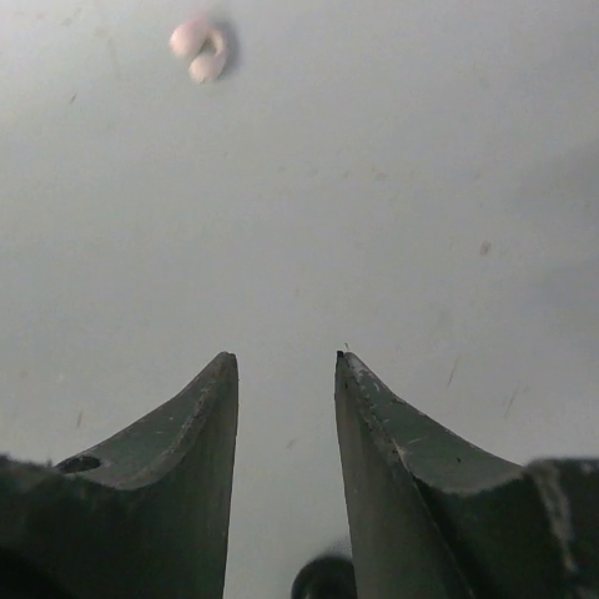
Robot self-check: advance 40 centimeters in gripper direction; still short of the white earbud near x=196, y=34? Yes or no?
no
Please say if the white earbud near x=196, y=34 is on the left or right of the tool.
left
